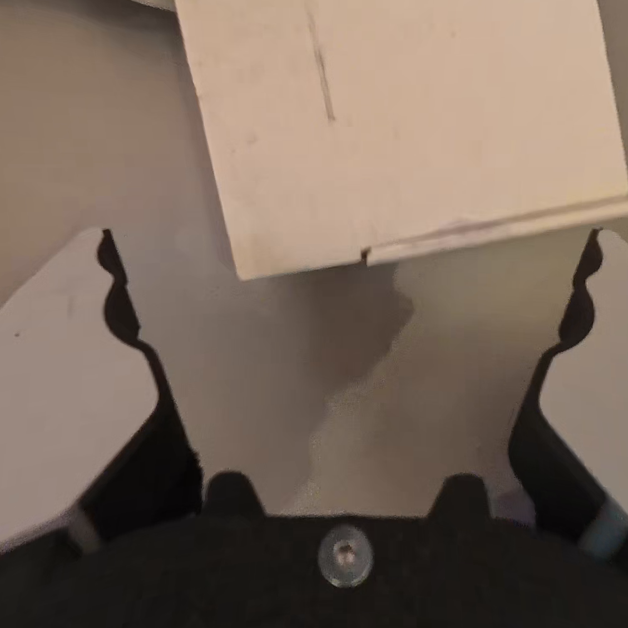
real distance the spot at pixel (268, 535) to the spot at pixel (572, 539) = 4 centimeters
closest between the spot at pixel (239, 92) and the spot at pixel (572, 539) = the spot at pixel (572, 539)
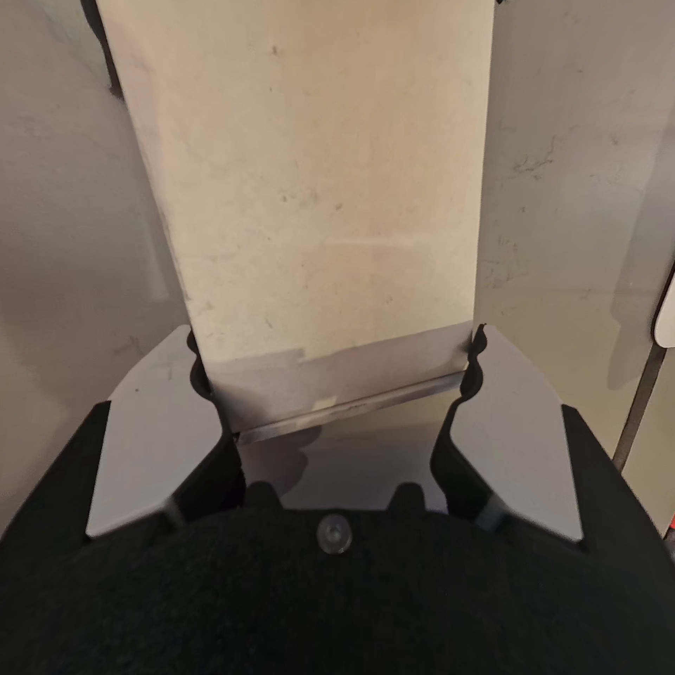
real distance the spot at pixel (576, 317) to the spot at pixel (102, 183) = 29 centimeters
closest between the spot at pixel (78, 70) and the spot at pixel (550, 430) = the spot at pixel (550, 430)
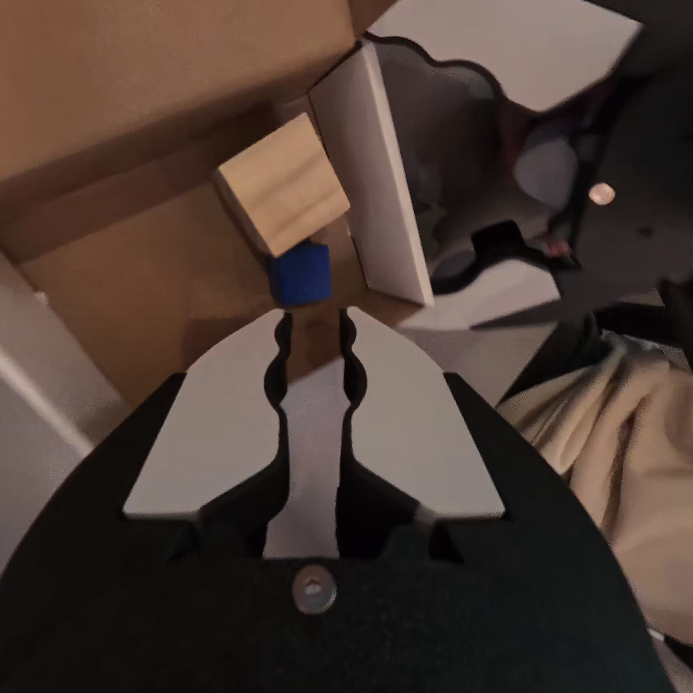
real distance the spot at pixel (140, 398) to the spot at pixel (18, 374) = 7 centimeters
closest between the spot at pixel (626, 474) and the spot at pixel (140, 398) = the spot at pixel (140, 398)
